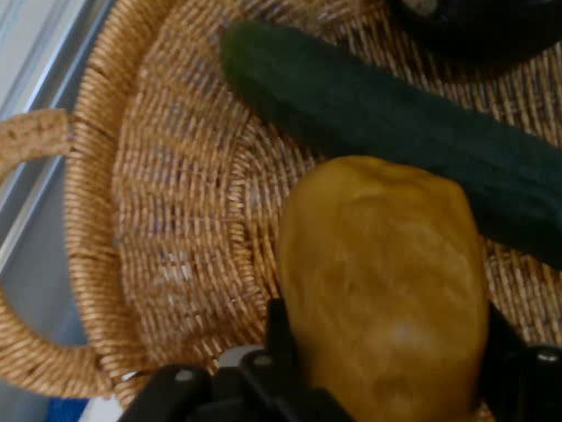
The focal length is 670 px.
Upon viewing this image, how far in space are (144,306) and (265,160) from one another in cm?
8.7

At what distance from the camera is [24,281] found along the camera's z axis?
382mm

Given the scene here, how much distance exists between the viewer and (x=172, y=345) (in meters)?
0.28

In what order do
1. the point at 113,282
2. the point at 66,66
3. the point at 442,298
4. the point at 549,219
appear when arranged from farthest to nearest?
the point at 66,66, the point at 113,282, the point at 549,219, the point at 442,298

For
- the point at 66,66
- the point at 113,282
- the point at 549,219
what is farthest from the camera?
the point at 66,66

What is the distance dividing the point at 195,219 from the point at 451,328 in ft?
0.56

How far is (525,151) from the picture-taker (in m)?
0.23

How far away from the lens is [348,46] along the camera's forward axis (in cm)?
30.7

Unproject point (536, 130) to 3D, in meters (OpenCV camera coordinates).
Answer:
(0.103, -0.033, 0.278)

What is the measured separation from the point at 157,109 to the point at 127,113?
0.048ft

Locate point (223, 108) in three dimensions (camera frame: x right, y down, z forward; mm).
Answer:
(-27, -48, 311)

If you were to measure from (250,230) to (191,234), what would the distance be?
0.088 feet

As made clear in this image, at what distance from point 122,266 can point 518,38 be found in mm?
177

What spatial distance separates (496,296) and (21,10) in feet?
1.02

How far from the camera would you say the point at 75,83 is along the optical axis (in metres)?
0.38

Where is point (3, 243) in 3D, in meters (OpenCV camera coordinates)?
(-0.156, 0.018, 0.372)

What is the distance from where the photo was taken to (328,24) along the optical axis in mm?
308

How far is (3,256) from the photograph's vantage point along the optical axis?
1.219ft

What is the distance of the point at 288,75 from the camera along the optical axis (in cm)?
27.2

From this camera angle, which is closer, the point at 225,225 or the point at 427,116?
the point at 427,116

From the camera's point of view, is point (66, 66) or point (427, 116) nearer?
point (427, 116)

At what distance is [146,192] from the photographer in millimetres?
295

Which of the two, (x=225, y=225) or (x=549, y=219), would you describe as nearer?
(x=549, y=219)
